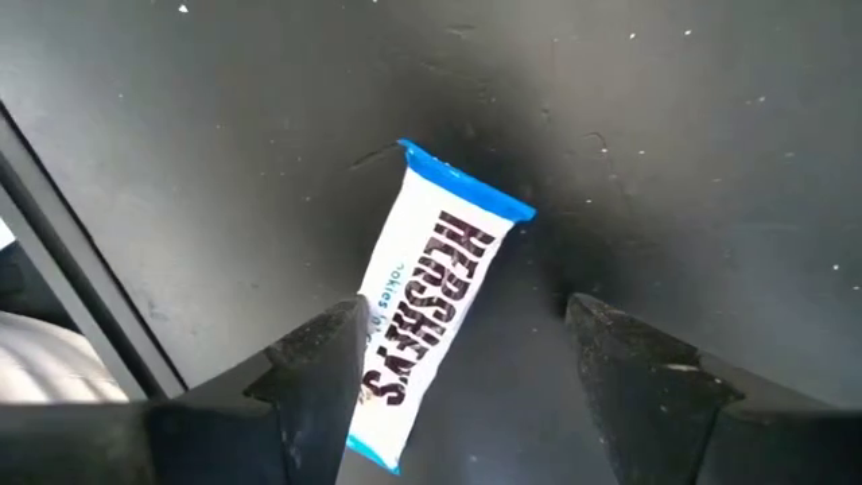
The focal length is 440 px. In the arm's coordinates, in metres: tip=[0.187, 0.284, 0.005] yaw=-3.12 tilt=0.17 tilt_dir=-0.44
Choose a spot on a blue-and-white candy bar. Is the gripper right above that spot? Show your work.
Blue-and-white candy bar: pixel (431, 324)
Where the gripper would land: (472, 314)
Error right in the image ≈ -0.009 m
Error up in the image ≈ 0.001 m
Image right, in the arm's axes = (cos(yaw), sin(yaw)) = (cos(-3.12), sin(-3.12)) = (-1.000, -0.022)
Image up, in the arm's axes = (-sin(yaw), cos(yaw)) = (0.022, -1.000)
Move = error right × image right + error up × image up = -0.009 × (-1.000, -0.022) + 0.001 × (0.022, -1.000) = (0.009, -0.001) m
Goal = tip + move = (0.187, 0.284) + (0.009, -0.001) = (0.196, 0.283) m
Distance to move = √(0.009² + (-0.001)²) = 0.009 m
Lined up (within 0.02 m)? 0.009 < 0.02, so yes
